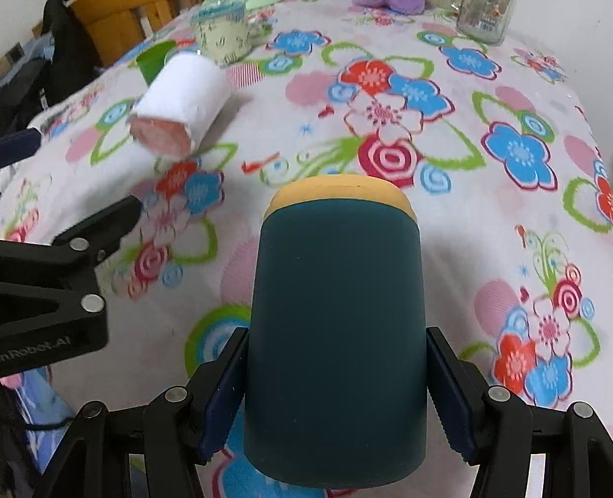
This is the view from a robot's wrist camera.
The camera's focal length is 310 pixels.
Operator: Identify the one closer to the camera: pixel x=452, y=107 or pixel x=516, y=260.
Robot: pixel x=516, y=260
Operator: Depth comparison between pixel x=367, y=495 and pixel x=561, y=292: which is farther?
Robot: pixel x=561, y=292
Operator: what is distance between pixel x=367, y=495 and pixel x=561, y=292
Answer in centimeters. Round it.
Robot: 18
Operator: Pick the farther one: pixel x=120, y=83 or pixel x=278, y=119.
Robot: pixel x=120, y=83
Operator: How far does the camera sit from pixel x=146, y=59 (centimeters)? Round it.
Robot: 28
